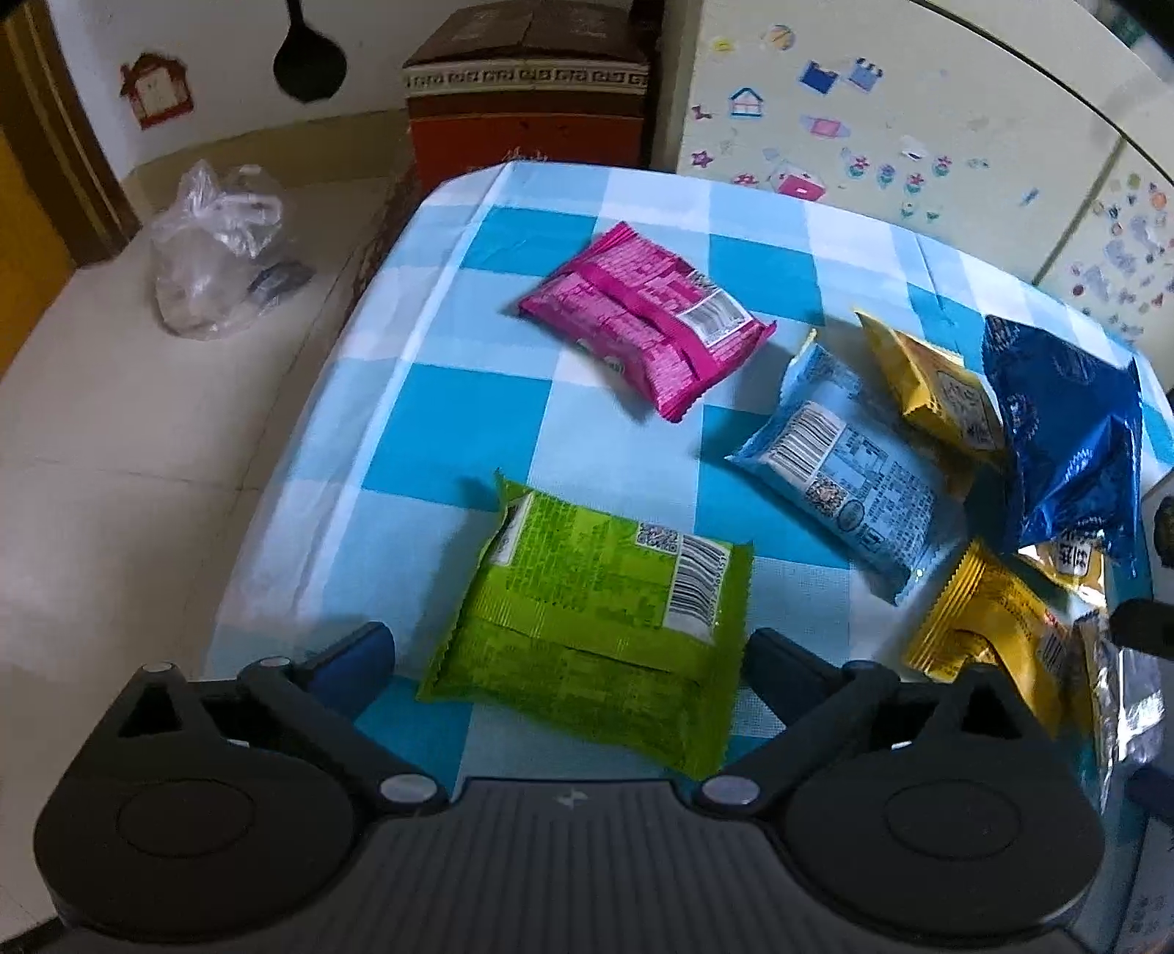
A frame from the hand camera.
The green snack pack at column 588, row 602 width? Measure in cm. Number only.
7.6

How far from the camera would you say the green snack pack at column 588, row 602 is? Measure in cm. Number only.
14.2

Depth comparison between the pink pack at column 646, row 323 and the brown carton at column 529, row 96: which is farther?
brown carton

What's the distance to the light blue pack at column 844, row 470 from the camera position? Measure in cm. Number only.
16.0

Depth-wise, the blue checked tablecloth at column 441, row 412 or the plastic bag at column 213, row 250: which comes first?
blue checked tablecloth

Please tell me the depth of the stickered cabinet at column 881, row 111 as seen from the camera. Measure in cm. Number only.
19.1

